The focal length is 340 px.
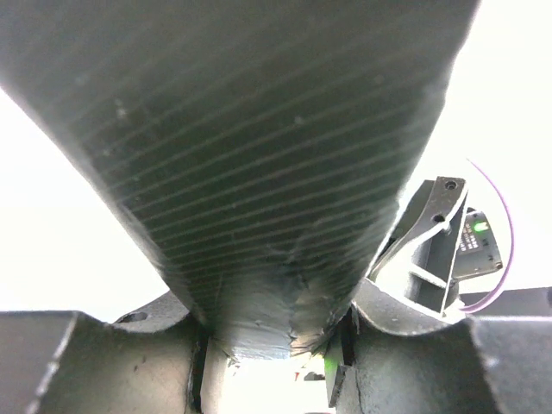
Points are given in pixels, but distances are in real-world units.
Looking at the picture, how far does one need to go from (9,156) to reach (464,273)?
372 millimetres

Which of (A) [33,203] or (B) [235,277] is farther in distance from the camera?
(A) [33,203]

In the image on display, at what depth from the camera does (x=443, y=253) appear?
234 mm

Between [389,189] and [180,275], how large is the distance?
0.140ft

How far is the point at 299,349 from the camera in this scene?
100mm

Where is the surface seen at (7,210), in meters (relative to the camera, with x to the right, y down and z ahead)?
(-0.182, 0.002, 0.223)

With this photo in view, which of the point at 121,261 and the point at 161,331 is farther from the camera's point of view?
the point at 121,261

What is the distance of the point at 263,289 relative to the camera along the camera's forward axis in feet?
0.22

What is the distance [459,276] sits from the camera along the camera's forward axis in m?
0.30

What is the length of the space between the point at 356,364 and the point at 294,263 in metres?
0.02

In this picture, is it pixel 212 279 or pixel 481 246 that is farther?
pixel 481 246

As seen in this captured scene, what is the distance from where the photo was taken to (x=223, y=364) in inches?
4.04

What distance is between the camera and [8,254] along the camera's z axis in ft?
0.72

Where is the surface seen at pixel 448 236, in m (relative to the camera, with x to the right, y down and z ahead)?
(0.118, 0.020, 0.236)

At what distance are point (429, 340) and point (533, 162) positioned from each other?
2.465ft

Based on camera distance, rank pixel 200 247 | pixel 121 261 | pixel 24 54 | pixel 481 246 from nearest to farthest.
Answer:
pixel 24 54
pixel 200 247
pixel 481 246
pixel 121 261

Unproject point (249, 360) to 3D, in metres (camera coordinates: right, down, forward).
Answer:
(-0.010, 0.051, 0.113)

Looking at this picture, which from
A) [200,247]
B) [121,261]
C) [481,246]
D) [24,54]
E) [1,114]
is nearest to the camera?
[24,54]

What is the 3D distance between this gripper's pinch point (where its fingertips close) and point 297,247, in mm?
92

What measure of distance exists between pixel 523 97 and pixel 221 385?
669 millimetres

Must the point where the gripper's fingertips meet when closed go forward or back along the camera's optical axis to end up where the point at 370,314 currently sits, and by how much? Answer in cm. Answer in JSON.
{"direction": "back", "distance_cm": 7.7}

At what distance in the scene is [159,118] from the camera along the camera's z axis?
43 millimetres

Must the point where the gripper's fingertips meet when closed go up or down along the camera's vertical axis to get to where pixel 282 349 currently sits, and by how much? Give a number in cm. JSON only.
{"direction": "down", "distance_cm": 2.4}

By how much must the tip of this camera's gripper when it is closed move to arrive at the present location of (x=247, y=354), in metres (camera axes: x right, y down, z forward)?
(-0.009, 0.028, -0.043)

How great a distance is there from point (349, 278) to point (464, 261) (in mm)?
278

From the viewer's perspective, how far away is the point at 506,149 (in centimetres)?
60.9

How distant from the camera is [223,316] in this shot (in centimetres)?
8.0
